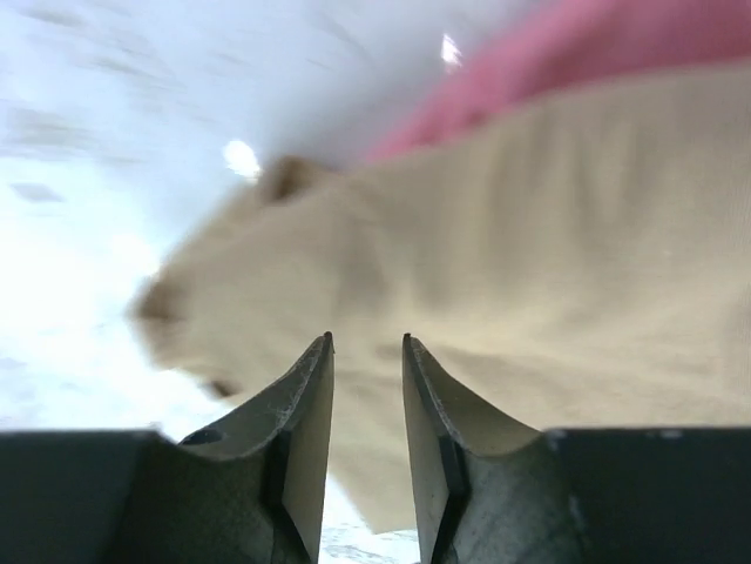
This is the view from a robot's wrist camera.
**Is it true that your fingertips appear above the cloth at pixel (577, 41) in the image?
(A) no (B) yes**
(A)

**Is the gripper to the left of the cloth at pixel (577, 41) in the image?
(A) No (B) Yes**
(B)

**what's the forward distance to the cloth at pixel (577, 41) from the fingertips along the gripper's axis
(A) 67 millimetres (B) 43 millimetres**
(A)

